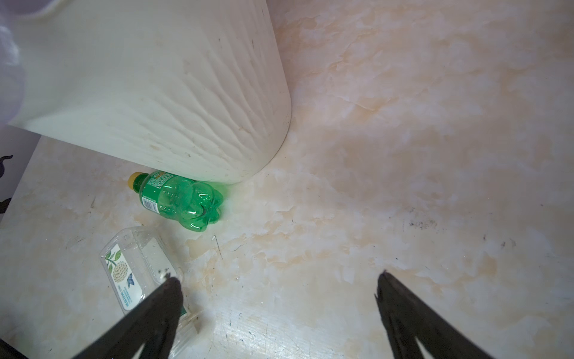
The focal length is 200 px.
Prompt: Relative to the gripper's fingertips, what are the x, y and z of the green bottle? Camera axes x forward, y left, z up; units centimetres.
Response: (17.4, 12.5, 1.3)

